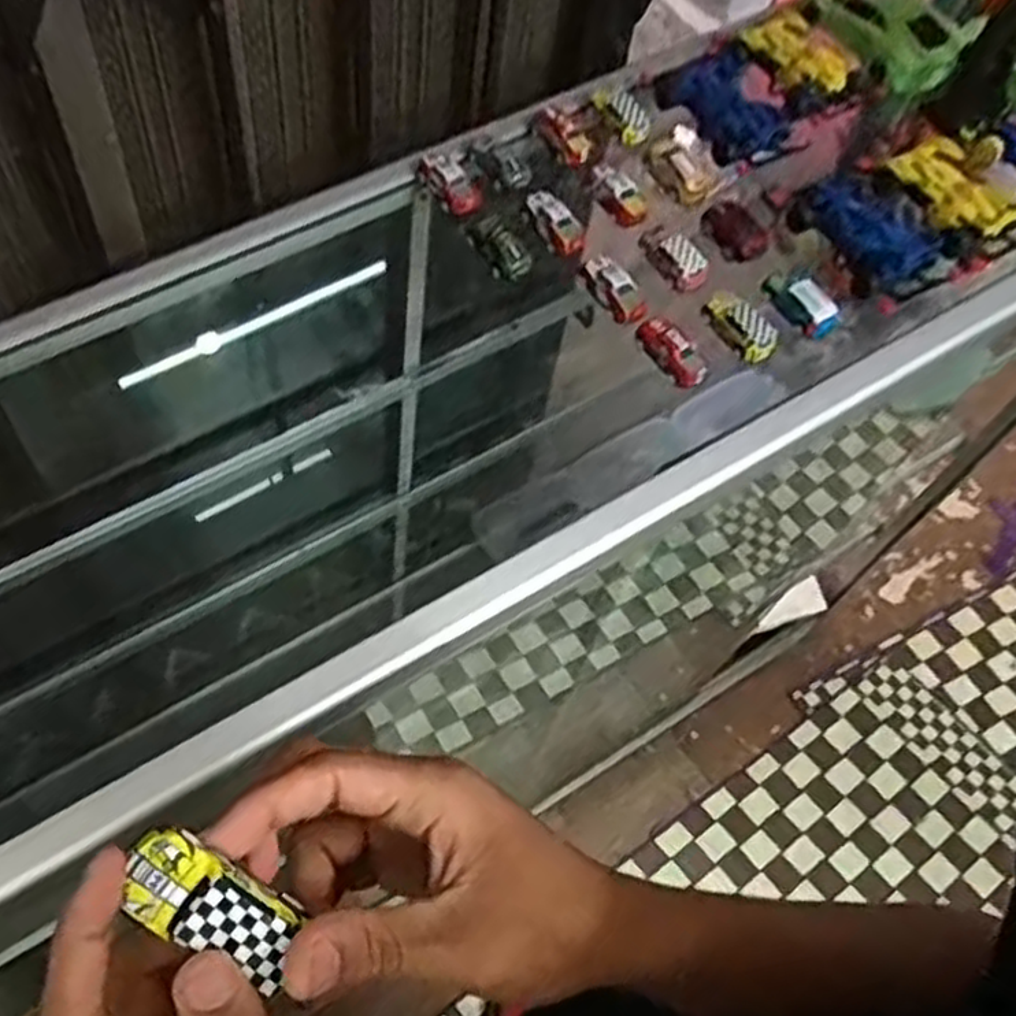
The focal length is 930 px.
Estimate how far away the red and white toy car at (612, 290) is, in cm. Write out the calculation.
Opposite edges: (586, 259), (641, 319)
True size ≈ 6.3 cm
Size in pixels = sqrt((641 - 586)^2 + (319 - 259)^2) = 81 px
Depth = focal length * true size / size in pixels = 930 * 6.3 / 81 = 72.3 cm
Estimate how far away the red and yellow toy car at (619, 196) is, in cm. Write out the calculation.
Opposite edges: (594, 167), (645, 220)
True size ≈ 6.2 cm
Size in pixels = sqrt((645 - 594)^2 + (220 - 167)^2) = 74 px
Depth = focal length * true size / size in pixels = 930 * 6.2 / 74 = 77.9 cm
